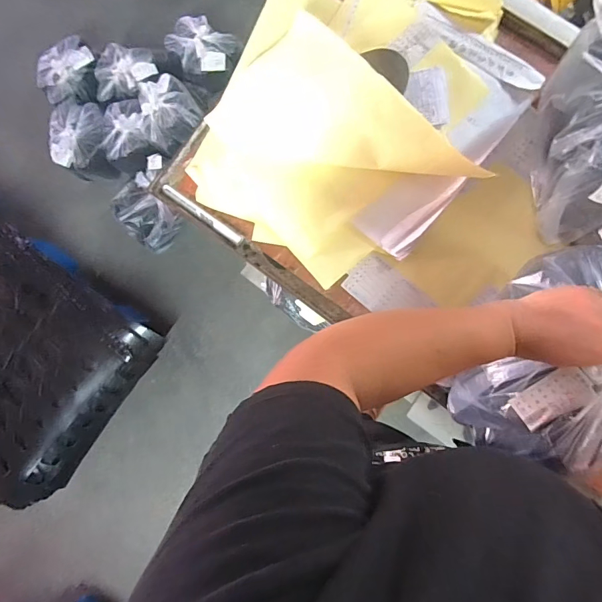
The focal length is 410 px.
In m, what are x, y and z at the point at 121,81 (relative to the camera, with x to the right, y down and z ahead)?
(-0.521, -0.639, 1.187)

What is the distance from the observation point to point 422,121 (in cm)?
48.1

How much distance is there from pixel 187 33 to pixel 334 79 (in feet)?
2.895

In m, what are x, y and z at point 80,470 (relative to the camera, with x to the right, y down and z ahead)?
(-0.691, 0.529, 1.277)

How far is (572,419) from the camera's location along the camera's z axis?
0.381 metres

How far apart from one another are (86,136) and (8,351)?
65.6cm

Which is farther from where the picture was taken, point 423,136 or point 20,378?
point 20,378

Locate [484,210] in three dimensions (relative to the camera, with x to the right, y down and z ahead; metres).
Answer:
(0.271, -0.133, 0.603)

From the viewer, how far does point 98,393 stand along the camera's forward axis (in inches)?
45.14

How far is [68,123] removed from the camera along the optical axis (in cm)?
118.8

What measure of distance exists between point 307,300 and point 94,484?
1.128 meters

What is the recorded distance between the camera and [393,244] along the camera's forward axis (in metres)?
0.567

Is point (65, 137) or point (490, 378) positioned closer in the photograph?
point (490, 378)

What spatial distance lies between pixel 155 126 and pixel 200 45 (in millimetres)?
263

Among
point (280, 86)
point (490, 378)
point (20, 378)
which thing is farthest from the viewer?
point (20, 378)

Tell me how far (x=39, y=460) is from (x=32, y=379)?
9.51 inches

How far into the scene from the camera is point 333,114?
52.8 centimetres

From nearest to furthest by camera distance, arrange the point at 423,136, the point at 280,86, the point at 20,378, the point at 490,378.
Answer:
1. the point at 490,378
2. the point at 423,136
3. the point at 280,86
4. the point at 20,378

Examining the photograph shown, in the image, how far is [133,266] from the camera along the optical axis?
1.327 meters

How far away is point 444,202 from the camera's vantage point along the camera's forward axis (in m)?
0.564

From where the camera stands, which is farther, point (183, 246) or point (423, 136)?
point (183, 246)

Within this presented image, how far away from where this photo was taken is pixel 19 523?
126.2cm

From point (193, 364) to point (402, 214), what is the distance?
0.928 metres
